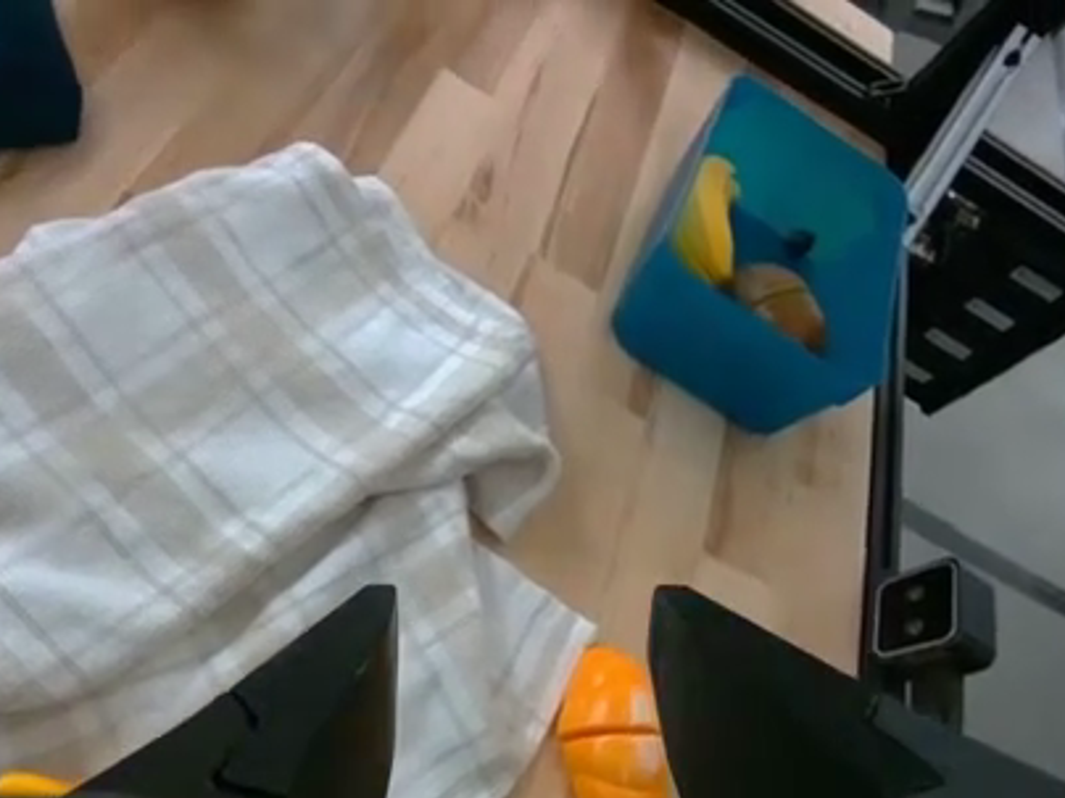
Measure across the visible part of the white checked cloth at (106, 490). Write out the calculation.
Real size: about 21.5 cm
Edge pixels: (70, 775), (144, 195)
Apparent size = sqrt((144 - 70)^2 + (775 - 195)^2) = 585 px
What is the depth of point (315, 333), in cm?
35.4
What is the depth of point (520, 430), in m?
0.357
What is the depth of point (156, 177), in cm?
38.4
